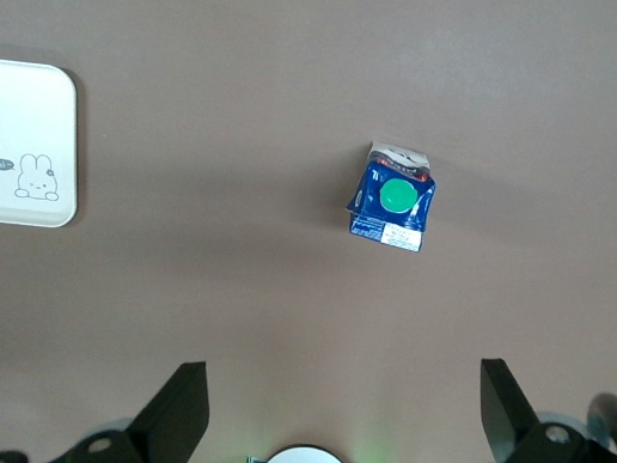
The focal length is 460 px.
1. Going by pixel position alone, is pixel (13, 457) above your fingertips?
No.
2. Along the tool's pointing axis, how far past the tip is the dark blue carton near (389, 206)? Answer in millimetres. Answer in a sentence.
Projected onto the approach axis, the distance from the fingertips to the dark blue carton near (389, 206) comes to 285 millimetres.
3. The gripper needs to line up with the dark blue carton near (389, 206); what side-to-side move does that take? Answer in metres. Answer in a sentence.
Compared with the fingertips, the dark blue carton near (389, 206) sits off to the side by 0.027 metres to the right.
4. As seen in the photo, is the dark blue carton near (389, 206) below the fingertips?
No.
